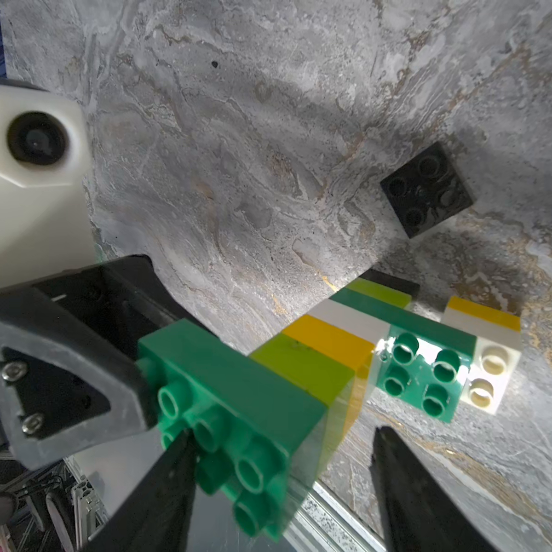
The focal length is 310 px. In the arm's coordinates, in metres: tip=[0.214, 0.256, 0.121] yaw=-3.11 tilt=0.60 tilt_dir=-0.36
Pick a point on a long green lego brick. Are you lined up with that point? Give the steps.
Long green lego brick: pixel (427, 355)
Spot straight below the gripper: (291, 445)
Offset right in the image ~ 0.027 m
Offset up in the image ~ 0.008 m
Image right, in the arm's axes = (cos(yaw), sin(yaw)) = (cos(-3.11), sin(-3.11)) = (-1.000, -0.032)
Image up, in the arm's axes = (-sin(yaw), cos(yaw)) = (0.032, -1.000)
Move = offset right * image right + offset up * image up = 0.027 * (-1.000, -0.032) + 0.008 * (0.032, -1.000) = (-0.027, -0.009) m
Goal = tip + move = (0.214, 0.256) + (-0.027, -0.009) = (0.187, 0.247) m
Distance to move = sqrt((-0.027)**2 + (-0.009)**2) = 0.028 m
Lined up (within 0.02 m)? 0.028 >= 0.02, so no
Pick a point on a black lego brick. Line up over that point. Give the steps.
Black lego brick: pixel (424, 188)
Spot straight below the gripper: (291, 445)
Offset right in the image ~ 0.013 m
Offset up in the image ~ 0.072 m
Image right, in the arm's axes = (cos(yaw), sin(yaw)) = (cos(-3.11), sin(-3.11)) = (-1.000, -0.032)
Image up, in the arm's axes = (-sin(yaw), cos(yaw)) = (0.032, -1.000)
Move = offset right * image right + offset up * image up = 0.013 * (-1.000, -0.032) + 0.072 * (0.032, -1.000) = (-0.011, -0.072) m
Goal = tip + move = (0.214, 0.256) + (-0.011, -0.072) = (0.203, 0.184) m
Distance to move = sqrt((-0.011)**2 + (-0.072)**2) = 0.073 m
Lined up before moving (within 0.02 m)? 0.073 >= 0.02, so no
